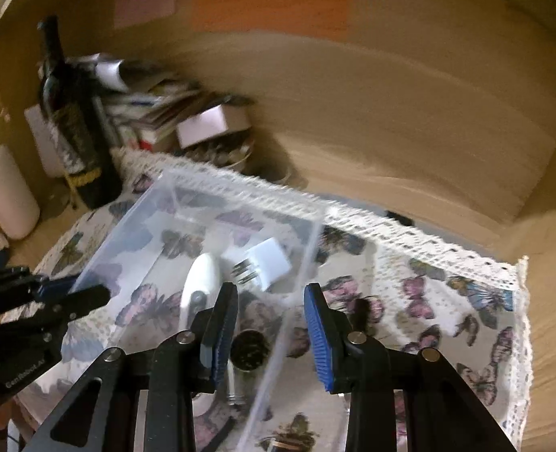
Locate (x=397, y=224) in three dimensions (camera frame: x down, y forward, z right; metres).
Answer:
(-0.002, 0.268, 0.141)

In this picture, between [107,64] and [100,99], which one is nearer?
[107,64]

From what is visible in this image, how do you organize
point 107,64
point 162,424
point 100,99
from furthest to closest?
point 100,99 > point 107,64 > point 162,424

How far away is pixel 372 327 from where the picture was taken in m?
0.211

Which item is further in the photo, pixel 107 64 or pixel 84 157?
pixel 84 157

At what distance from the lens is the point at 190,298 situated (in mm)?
197

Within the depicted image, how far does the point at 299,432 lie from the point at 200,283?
0.507ft

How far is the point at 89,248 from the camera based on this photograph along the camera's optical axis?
0.244 metres

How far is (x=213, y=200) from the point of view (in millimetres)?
297

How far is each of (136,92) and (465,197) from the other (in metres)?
0.471

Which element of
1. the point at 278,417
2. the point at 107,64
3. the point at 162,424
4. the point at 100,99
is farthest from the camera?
the point at 100,99

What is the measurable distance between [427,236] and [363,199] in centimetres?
11.7

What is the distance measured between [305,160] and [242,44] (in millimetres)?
187

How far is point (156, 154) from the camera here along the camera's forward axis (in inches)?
11.35

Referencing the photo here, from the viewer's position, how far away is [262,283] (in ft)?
0.706

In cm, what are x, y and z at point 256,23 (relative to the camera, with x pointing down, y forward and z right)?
(-24.7, 22.8, -2.3)

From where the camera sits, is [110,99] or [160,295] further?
[110,99]

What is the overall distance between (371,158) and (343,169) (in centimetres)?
4.4

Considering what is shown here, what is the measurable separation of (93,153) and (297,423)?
14.72 inches

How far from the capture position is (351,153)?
0.314m

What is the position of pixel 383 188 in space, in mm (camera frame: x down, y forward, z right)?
(-54, 328, 150)

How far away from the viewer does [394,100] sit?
24.2 centimetres

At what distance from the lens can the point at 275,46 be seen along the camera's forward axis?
24.7 centimetres
